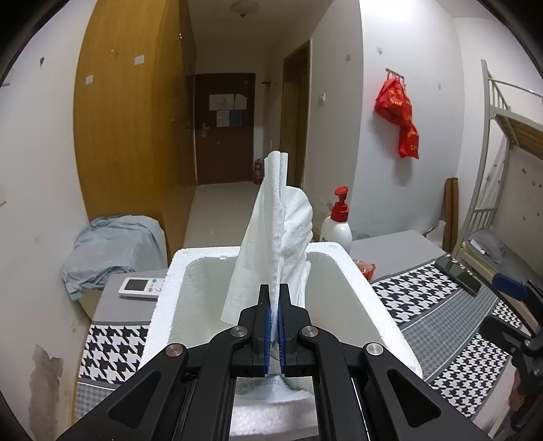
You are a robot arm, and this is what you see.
Operator: How far off is the point at <299, 259> from whoever took this picture (inches)? Digits only.
Robot: 5.7
Operator: How much further from the camera does the open white foam box at pixel <363, 288> appear to be than the point at <309, 332> (inches)? Digits only.
Robot: 3.4
Operator: Estimate the true distance between the remote at pixel <141, 287> and the folded white towel at pixel <272, 231>. Give it in inches. Digits only.
Robot: 14.0
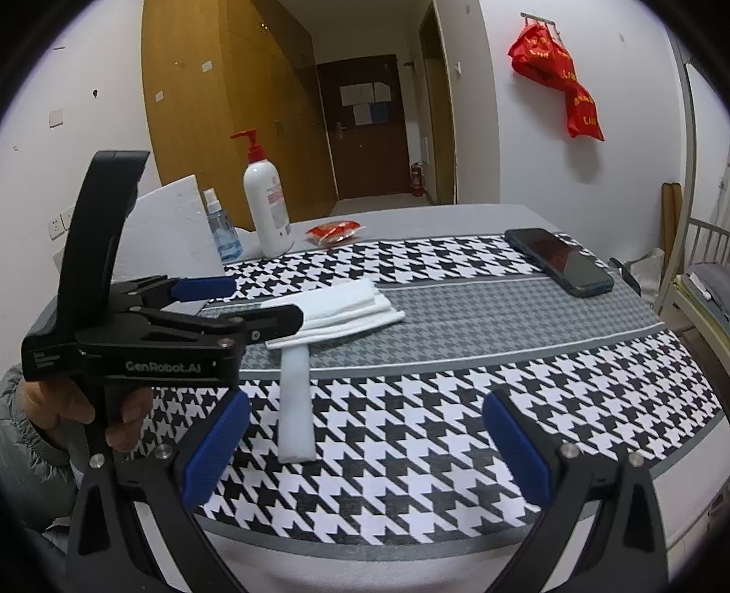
Operator: How far off is the cloth at pixel <337, 309> from whoever took this picture (inches)? Digits only.
Robot: 9.5
Operator: How much further from the camera does the point at <330, 117> appear to be than the point at <258, 318> (inches)? Digits only.
Robot: 114.5
Operator: Estimate the true distance between the cloth at pixel <337, 309> and the point at <222, 238>. Give it in inches. Digits only.
Robot: 11.8
